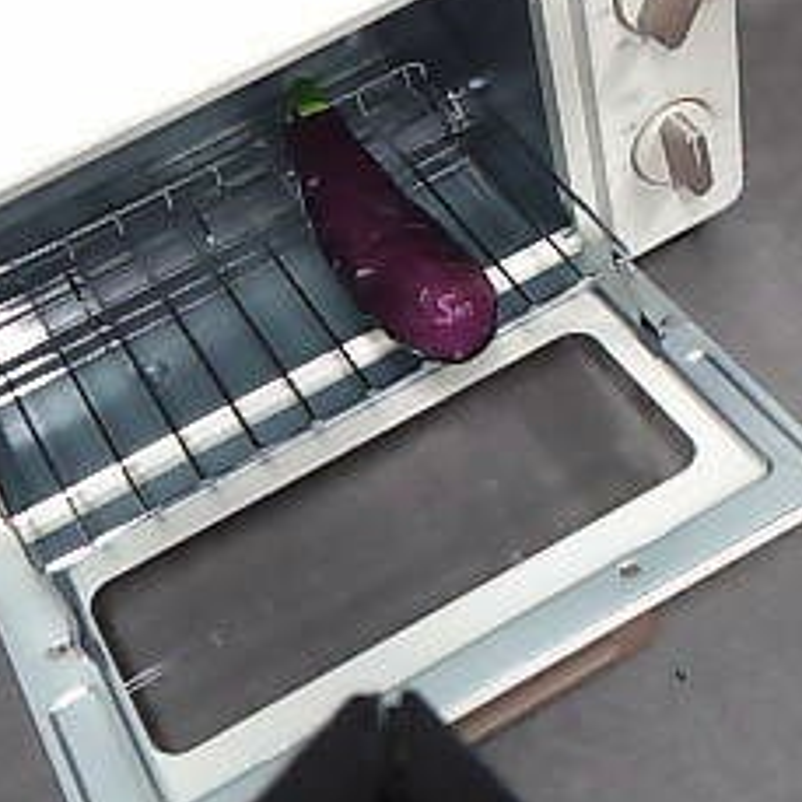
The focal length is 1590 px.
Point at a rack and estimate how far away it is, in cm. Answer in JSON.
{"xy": [134, 355], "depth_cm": 68.3}
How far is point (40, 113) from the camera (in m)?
0.519
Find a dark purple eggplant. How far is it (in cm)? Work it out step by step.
Pixel: (408, 274)
Opposite edges: (335, 268), (407, 201)
Span in pixels = sqrt((407 - 335)**2 + (268 - 201)**2) = 98 px
True span ~ 3.7 cm
Depth = focal length * true span / span in pixels = 1590 * 3.7 / 98 = 60.0 cm
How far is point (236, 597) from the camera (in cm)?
63.6
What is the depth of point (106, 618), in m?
0.642
